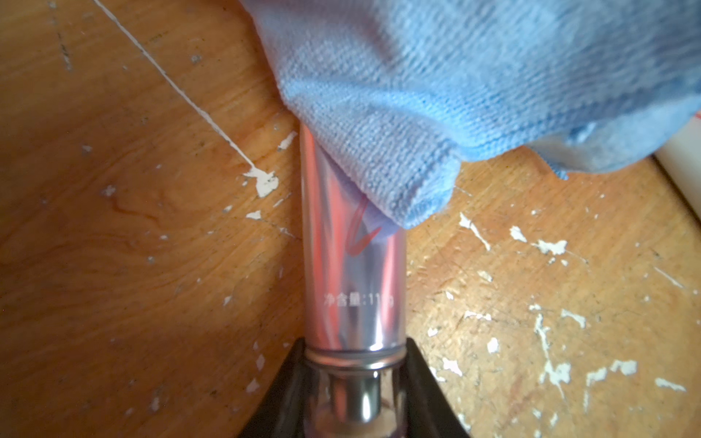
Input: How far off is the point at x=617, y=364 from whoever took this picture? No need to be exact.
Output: 12 cm
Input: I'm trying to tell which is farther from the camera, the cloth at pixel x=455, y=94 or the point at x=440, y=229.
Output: the point at x=440, y=229
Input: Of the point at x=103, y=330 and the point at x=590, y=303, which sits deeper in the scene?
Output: the point at x=590, y=303
